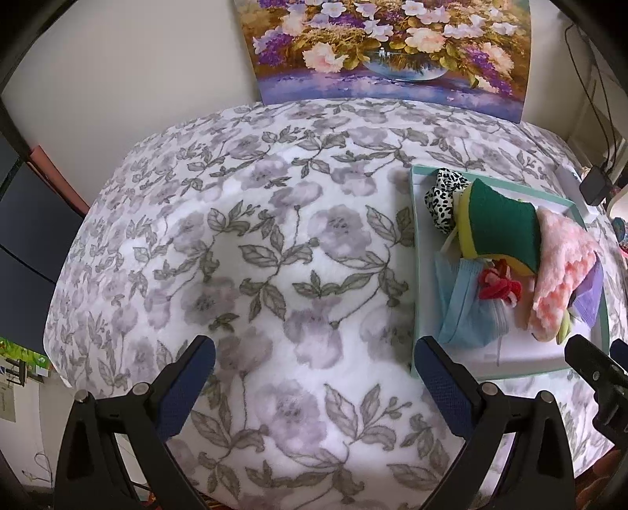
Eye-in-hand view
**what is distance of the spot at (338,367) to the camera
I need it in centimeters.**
20.2 centimeters

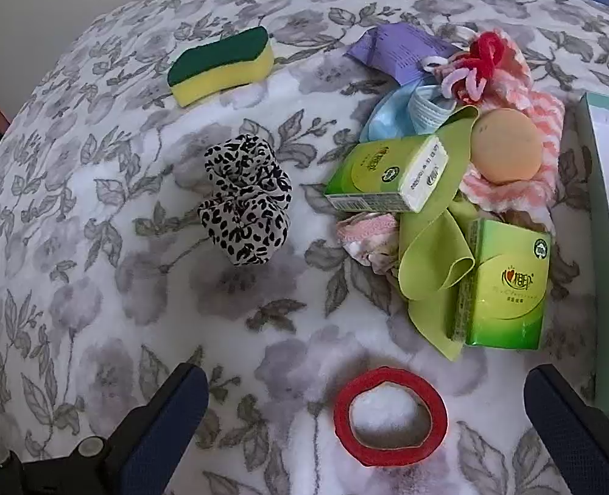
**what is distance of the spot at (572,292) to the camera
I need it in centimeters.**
18.1 centimeters

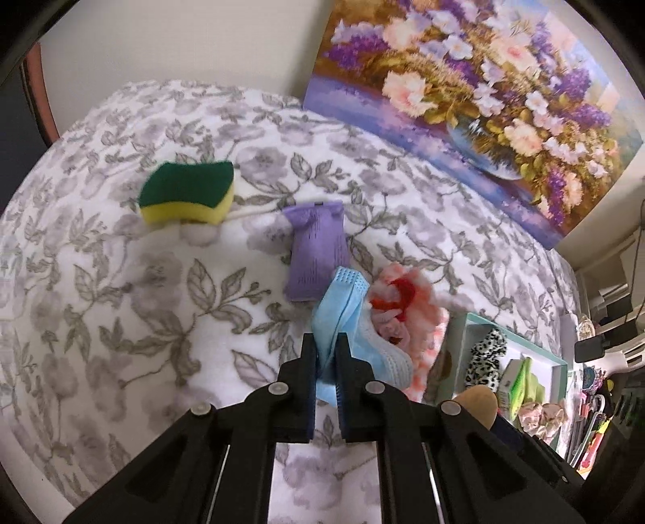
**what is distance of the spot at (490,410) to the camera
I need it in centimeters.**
12.6 centimeters

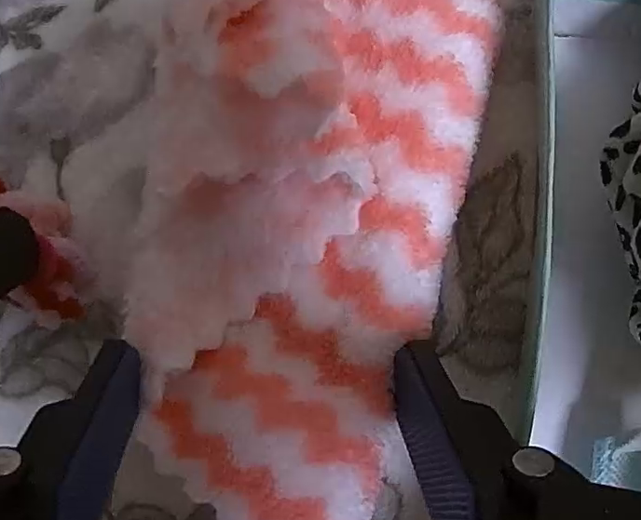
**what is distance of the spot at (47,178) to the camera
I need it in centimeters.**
16.1 centimeters

